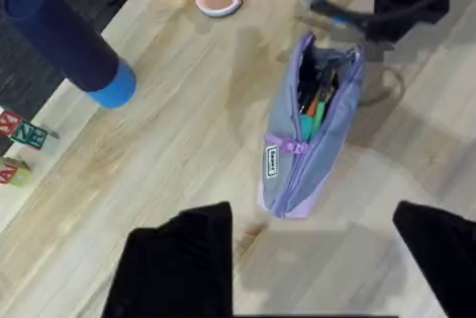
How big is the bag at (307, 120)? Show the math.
Physical size ≈ 22.4 cm
Edge pixels: (272, 214), (335, 50)
Apparent size = √((335 - 272)² + (214 - 50)²) = 176 px
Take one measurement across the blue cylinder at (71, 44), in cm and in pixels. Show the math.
Physical size ≈ 6.4 cm
Edge pixels: (53, 64), (88, 26)
Apparent size = √((88 - 53)² + (64 - 26)²) = 52 px
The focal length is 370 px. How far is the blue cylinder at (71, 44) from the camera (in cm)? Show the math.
Depth = focal length · physical size / apparent size = 370 · 6.4 / 52 = 45.5 cm
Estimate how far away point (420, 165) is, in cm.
46.6
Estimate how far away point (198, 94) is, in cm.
54.8
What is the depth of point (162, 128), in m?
0.55
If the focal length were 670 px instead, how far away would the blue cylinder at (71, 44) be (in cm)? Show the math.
Depth = focal length · physical size / apparent size = 670 · 6.4 / 52 = 82.5 cm
